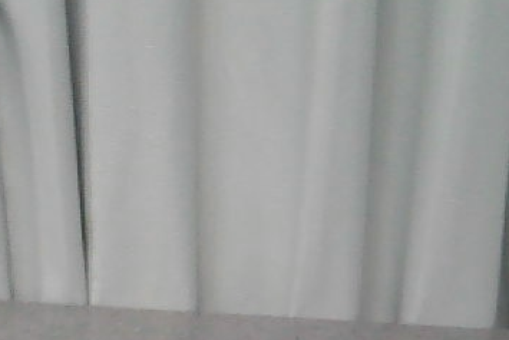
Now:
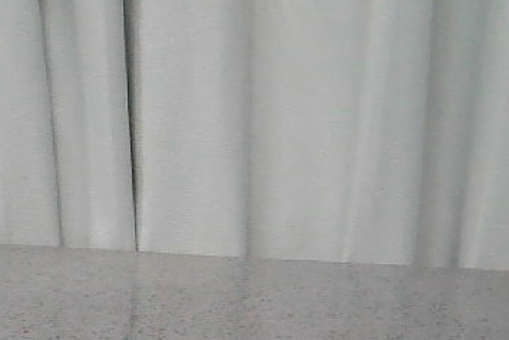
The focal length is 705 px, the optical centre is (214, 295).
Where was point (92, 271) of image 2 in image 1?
[42, 334]
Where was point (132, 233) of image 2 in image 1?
[83, 286]
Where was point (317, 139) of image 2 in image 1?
[266, 199]
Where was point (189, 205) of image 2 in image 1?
[140, 262]
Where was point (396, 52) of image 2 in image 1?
[341, 120]
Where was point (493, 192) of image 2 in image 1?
[434, 252]
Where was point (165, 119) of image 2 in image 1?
[116, 179]
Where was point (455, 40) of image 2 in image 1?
[398, 107]
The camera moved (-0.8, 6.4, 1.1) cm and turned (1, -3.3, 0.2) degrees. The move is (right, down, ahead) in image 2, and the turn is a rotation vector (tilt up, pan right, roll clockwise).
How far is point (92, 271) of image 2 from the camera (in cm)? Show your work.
Same point in image 1: (42, 334)
Lens distortion: small
Corrected for the turn = (42, 334) rotated by (-1, 3.3, -0.2) degrees = (84, 346)
Disparity in y = 346 - 271 = 75 px
Pixels from centre = 346 - 295 = 51 px
Depth = (focal length · move down - pixels from centre · move ahead) / disparity = (705 · 6.4 - 51 · 1.1) / 75 = (4512 - 56.1) / 75 = 4455.9 / 75 = 59.4 cm
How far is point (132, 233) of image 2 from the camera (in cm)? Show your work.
Same point in image 1: (83, 286)
Lens distortion: small
Corrected for the turn = (83, 286) rotated by (-1, 3.3, -0.2) degrees = (125, 299)
Disparity in y = 299 - 233 = 66 px
Pixels from centre = 299 - 295 = 4 px
Depth = (focal length · move down - pixels from centre · move ahead) / disparity = (705 · 6.4 - 4 · 1.1) / 66 = (4512 - 4.4) / 66 = 4507.6 / 66 = 68.3 cm
